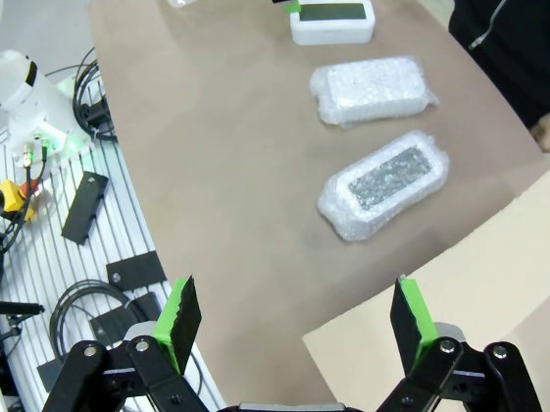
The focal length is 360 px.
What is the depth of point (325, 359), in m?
0.300
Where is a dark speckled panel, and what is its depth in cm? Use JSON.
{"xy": [384, 183], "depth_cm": 42.2}
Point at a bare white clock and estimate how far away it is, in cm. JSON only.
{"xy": [332, 19], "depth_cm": 52.1}
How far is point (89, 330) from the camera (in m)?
0.586
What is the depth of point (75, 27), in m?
1.922
